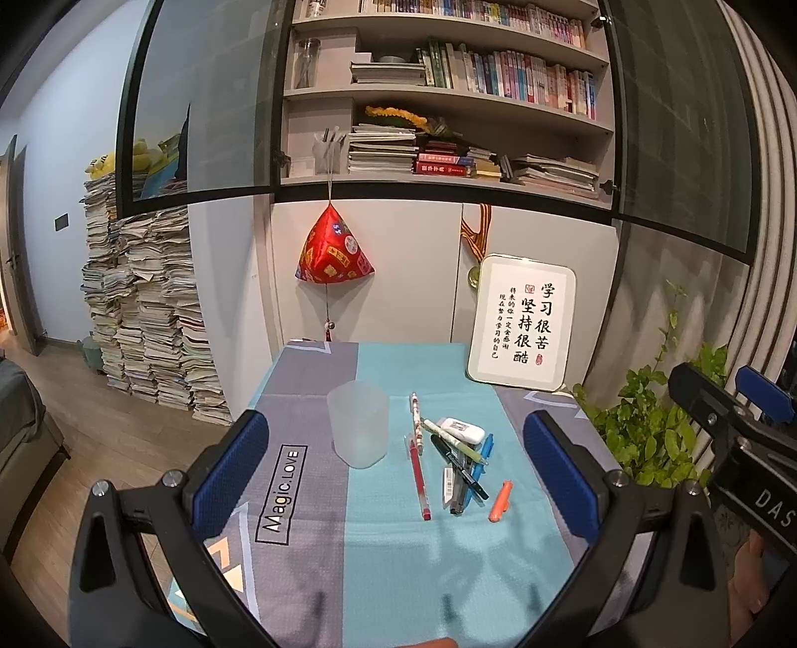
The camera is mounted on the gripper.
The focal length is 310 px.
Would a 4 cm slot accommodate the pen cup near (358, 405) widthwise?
Nope
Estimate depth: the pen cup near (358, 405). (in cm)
38.5
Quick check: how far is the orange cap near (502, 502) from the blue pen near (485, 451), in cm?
9.3
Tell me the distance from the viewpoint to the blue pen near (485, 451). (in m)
0.393
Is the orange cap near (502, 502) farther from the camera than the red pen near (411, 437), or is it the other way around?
red pen
